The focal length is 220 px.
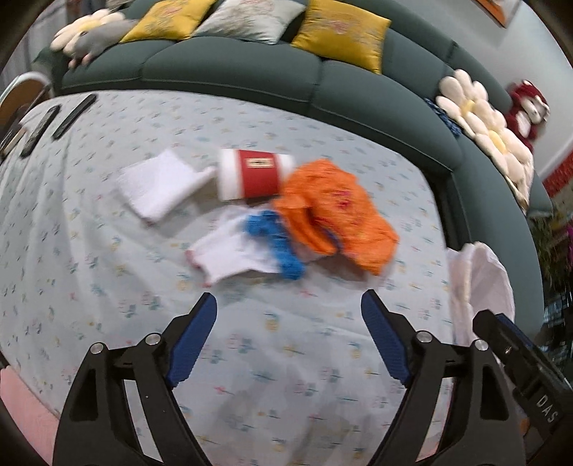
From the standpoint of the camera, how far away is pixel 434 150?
2.287ft

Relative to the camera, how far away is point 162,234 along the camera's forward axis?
21.6 centimetres

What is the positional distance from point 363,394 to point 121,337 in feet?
0.850

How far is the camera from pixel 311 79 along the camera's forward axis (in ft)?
2.078

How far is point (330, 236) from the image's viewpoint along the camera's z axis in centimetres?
23.0

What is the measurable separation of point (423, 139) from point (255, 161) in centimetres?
76.9

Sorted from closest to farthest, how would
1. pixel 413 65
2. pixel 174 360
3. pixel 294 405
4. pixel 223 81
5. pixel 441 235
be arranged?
pixel 174 360
pixel 294 405
pixel 441 235
pixel 223 81
pixel 413 65

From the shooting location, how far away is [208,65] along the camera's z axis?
57.6cm

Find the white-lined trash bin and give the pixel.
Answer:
(480,283)

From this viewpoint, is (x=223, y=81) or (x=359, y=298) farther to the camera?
(x=223, y=81)

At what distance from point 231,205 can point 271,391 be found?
19.9 centimetres

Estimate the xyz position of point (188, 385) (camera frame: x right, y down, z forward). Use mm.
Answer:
(-92, 142, 153)

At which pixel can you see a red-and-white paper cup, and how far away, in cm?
[256,174], 23.5 cm

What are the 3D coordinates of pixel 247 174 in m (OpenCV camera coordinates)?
(-0.043, -0.064, 0.232)

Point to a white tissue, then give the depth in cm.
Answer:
[158, 186], 22.7 cm

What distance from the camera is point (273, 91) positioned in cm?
63.6

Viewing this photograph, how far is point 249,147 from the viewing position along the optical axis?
306mm

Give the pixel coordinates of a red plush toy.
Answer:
(526,108)

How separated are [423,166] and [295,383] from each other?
93.1 cm

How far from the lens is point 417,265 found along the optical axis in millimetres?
279

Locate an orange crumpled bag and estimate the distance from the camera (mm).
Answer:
(337,215), 225 mm

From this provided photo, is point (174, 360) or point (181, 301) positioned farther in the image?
point (181, 301)
